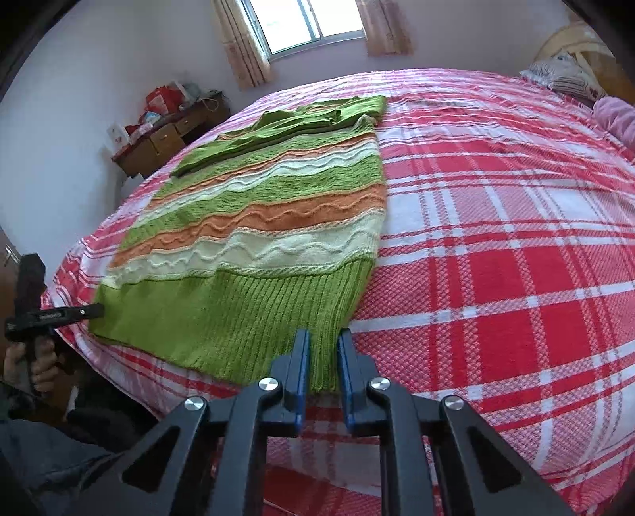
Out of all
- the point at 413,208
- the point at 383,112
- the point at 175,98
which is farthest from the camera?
the point at 175,98

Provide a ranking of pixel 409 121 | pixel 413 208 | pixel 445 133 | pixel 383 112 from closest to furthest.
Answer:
pixel 413 208 < pixel 445 133 < pixel 409 121 < pixel 383 112

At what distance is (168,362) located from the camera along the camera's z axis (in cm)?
15.2

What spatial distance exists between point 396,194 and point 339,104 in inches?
15.10

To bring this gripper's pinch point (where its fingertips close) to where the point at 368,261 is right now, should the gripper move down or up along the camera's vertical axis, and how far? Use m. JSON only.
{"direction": "up", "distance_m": 0.043}

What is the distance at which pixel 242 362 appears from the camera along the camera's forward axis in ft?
0.429

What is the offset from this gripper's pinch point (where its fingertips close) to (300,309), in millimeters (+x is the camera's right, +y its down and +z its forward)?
(-12, -15, 8)

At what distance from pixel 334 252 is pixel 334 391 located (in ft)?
0.278

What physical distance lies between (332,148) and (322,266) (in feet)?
0.584

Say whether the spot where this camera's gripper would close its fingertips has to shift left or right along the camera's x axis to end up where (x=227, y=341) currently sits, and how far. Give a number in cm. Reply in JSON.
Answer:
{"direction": "left", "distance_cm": 5.9}

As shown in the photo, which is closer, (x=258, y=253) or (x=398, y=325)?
(x=398, y=325)

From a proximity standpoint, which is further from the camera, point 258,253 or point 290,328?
point 258,253

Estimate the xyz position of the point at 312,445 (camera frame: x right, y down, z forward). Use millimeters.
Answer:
(-3, 84, 96)

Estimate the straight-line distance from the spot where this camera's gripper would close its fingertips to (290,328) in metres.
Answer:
0.018

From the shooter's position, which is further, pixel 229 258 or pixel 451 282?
pixel 229 258

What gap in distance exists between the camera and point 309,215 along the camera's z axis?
18.6cm

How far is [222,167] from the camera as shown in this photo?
33.8cm

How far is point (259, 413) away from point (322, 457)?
5.6 centimetres

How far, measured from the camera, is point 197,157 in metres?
0.441

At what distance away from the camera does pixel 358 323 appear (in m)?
0.121

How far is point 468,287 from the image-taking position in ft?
0.359

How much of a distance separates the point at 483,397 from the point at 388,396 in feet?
0.167

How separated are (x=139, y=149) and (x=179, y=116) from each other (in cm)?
45.1

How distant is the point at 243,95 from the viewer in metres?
1.892

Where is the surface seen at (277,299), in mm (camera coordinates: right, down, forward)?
(-26, 17, 147)

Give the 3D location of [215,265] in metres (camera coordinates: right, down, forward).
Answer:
(-0.085, -0.006, 0.186)

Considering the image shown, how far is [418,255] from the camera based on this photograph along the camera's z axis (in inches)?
5.24
